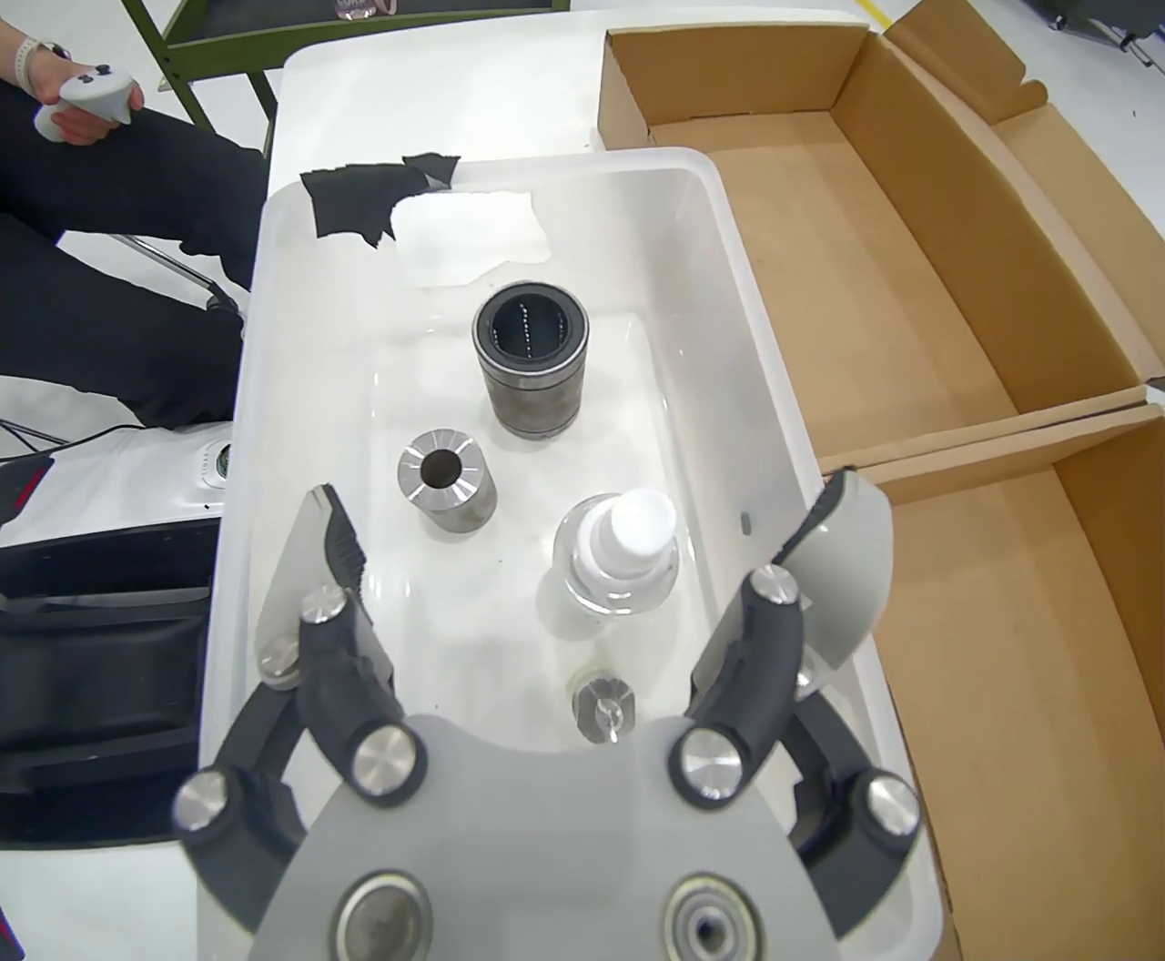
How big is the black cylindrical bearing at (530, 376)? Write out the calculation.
Physical span ≈ 7.8 cm
Opposite edges: (530, 282), (530, 438)
Apparent span = 438 - 282 = 156 px
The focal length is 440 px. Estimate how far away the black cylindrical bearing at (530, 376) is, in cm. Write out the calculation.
Depth = focal length * physical span / apparent span = 440 * 7.8 / 156 = 22.0 cm
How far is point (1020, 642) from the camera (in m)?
0.206
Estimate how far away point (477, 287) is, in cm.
24.1
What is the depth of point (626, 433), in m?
0.248
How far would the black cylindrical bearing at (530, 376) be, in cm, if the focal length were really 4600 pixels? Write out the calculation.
Depth = focal length * physical span / apparent span = 4600 * 7.8 / 156 = 230.0 cm
